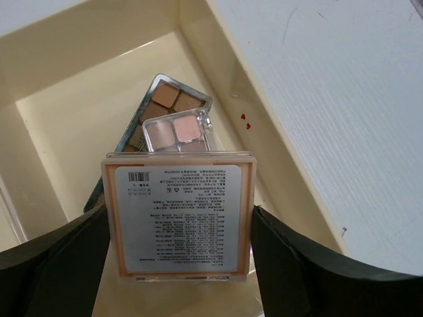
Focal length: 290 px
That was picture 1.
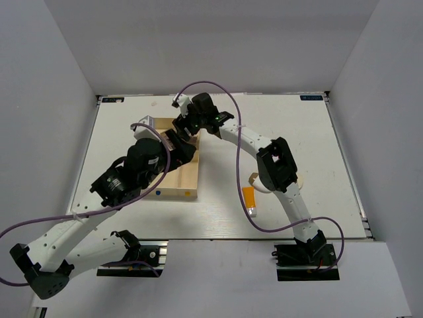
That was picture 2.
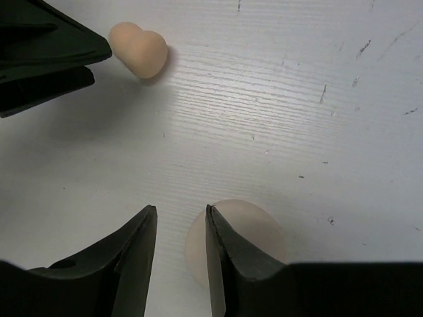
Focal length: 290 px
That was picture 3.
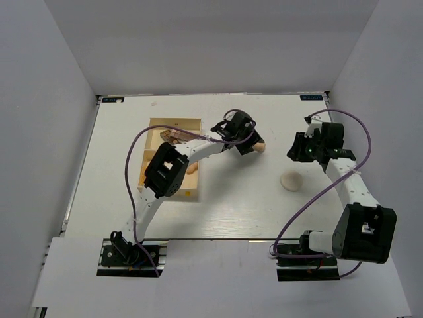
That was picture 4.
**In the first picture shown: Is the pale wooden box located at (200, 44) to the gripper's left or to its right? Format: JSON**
{"value": "right"}

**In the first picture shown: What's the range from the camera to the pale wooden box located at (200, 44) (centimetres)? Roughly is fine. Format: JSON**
{"value_cm": 23}

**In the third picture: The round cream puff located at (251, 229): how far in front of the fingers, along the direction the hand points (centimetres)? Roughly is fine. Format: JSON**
{"value_cm": 4}

